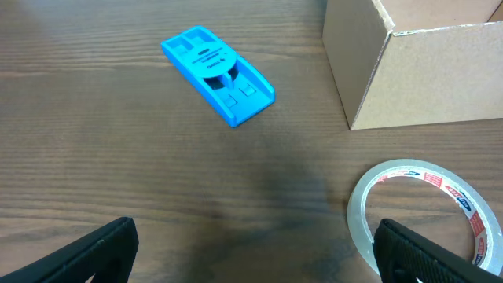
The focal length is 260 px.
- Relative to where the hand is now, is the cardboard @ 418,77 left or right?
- Going by the photo, right.
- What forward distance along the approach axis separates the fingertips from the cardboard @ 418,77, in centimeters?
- Still 10.7 centimeters.
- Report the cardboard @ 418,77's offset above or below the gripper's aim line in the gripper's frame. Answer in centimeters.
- Go 3.5 centimeters up.
